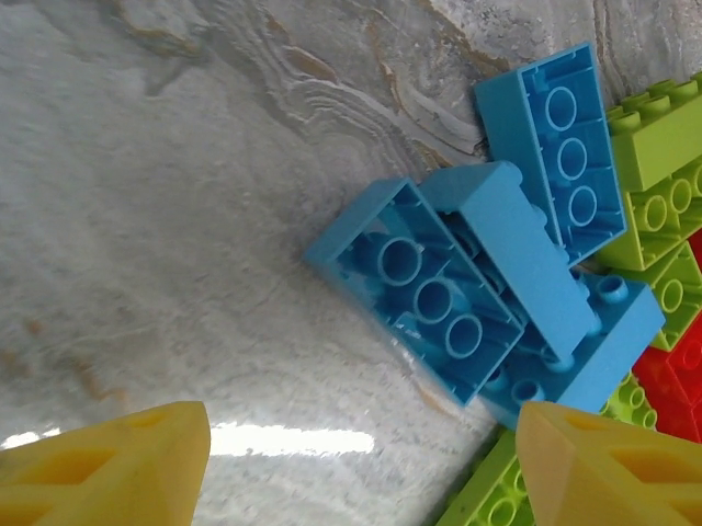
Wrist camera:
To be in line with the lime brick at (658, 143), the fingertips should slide 3.8 in to the right.
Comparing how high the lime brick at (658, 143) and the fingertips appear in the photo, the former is higher.
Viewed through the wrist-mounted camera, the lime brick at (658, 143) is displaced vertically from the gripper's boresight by 1.9 in up.
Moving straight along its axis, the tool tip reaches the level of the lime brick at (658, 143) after 2.9 in.
